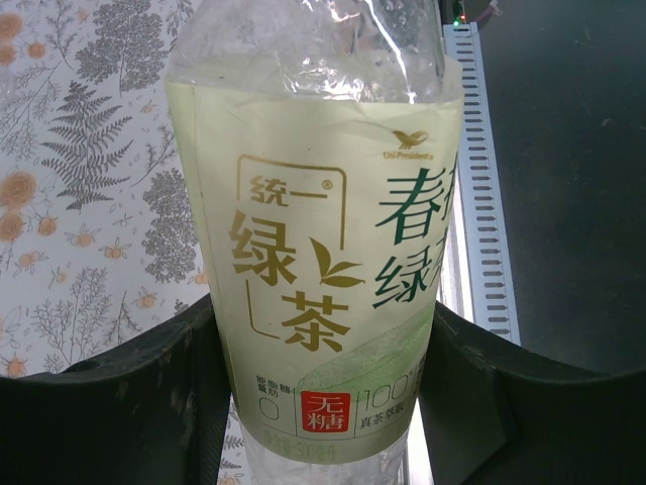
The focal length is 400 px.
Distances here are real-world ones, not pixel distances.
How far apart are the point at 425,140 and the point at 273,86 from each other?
0.03 metres

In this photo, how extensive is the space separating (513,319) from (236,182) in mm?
367

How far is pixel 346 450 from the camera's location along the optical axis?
10.4 centimetres

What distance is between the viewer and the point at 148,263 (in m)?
0.39

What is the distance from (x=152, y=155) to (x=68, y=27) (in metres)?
0.21

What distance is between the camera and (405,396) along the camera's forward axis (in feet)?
0.33

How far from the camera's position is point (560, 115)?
1.389ft

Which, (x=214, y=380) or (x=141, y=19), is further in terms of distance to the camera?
(x=141, y=19)

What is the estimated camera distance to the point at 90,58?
1.492 ft

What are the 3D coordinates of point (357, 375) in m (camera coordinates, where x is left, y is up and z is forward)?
(-0.009, -0.030, 0.089)

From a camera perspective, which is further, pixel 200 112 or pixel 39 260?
pixel 39 260

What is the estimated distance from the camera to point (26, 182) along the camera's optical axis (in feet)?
1.36

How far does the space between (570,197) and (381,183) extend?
1.360ft

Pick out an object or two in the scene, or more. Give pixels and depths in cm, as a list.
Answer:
- bottle [303,51]: 6.5 cm
- yellow-green label [303,202]: 7.0 cm

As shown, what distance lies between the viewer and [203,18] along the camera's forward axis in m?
0.08

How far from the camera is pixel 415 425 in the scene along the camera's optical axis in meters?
0.35

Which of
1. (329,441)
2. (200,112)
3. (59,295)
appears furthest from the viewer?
(59,295)

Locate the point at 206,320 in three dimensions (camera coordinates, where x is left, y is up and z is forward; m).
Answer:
(0.031, -0.021, 0.108)
